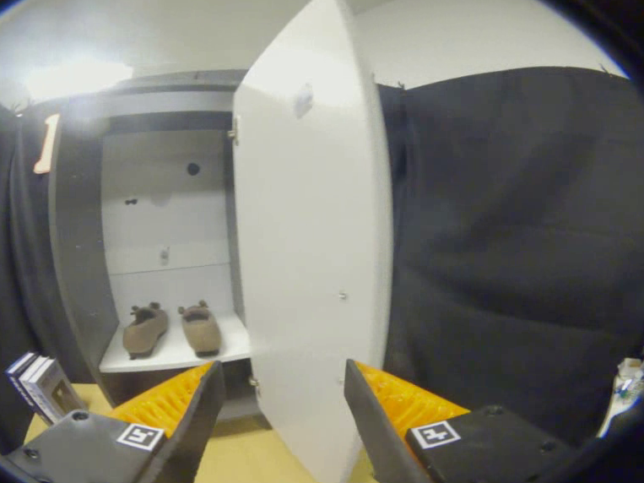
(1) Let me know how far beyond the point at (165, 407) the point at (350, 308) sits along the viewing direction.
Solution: 5.7 inches
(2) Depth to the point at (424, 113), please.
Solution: 42.3 inches
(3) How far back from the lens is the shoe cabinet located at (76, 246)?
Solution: 15.1 inches
